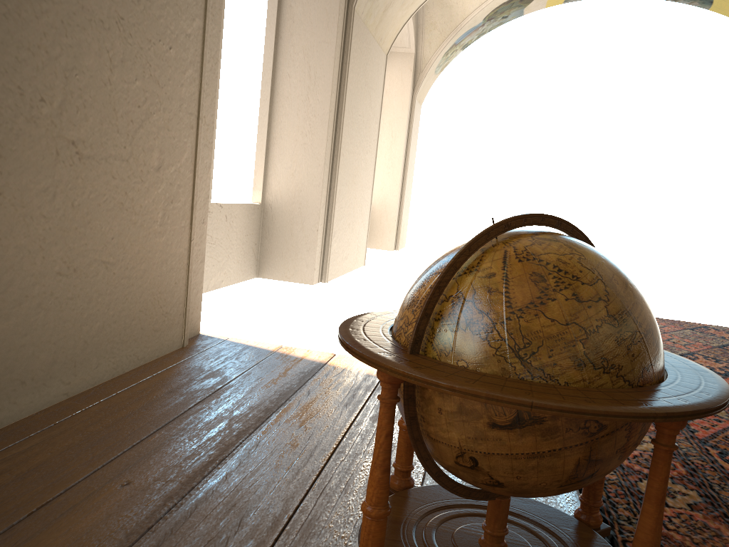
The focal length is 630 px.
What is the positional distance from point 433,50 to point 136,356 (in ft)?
46.1

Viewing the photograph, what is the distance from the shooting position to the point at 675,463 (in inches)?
152

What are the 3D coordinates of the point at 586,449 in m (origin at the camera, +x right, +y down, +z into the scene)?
(0.63, 0.47, 1.81)

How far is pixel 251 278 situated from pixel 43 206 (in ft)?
20.0

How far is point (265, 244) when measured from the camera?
970cm

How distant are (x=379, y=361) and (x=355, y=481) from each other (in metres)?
1.63

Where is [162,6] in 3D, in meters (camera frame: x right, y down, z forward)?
(-1.40, -1.95, 4.39)

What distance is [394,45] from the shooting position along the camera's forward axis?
16517 millimetres

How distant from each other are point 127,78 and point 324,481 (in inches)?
112

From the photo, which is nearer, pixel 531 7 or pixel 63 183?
pixel 63 183

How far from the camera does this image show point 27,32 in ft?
10.5

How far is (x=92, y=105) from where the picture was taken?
3782 mm

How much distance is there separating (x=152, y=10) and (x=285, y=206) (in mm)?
5336

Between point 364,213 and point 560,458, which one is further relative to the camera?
point 364,213

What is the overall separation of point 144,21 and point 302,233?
5480 mm

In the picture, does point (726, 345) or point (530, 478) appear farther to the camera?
point (726, 345)

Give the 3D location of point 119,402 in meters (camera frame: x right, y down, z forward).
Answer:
(-1.54, 0.73, 3.96)

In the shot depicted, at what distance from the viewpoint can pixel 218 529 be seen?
2637 mm

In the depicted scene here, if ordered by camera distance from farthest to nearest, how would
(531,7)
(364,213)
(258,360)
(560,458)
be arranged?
(531,7)
(364,213)
(258,360)
(560,458)

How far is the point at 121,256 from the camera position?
4293 mm

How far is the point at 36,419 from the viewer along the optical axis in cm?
356

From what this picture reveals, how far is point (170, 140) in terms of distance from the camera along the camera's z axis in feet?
15.5

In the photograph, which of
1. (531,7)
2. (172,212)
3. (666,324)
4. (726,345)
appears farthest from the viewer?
(531,7)
